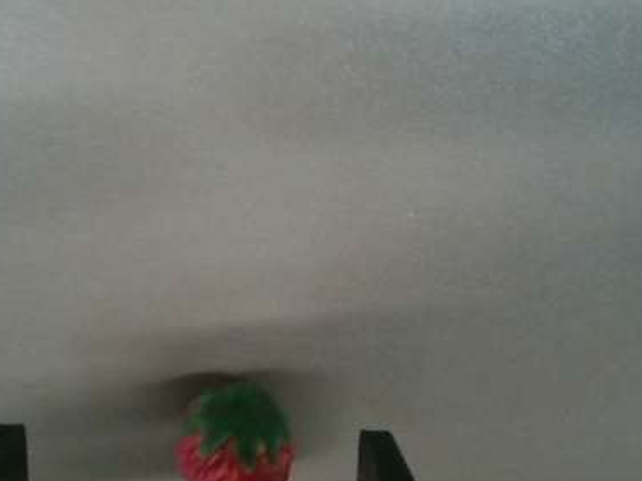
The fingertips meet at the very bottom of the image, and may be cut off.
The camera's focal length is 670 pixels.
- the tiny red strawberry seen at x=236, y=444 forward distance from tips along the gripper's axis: 1 cm
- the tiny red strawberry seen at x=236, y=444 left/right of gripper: right
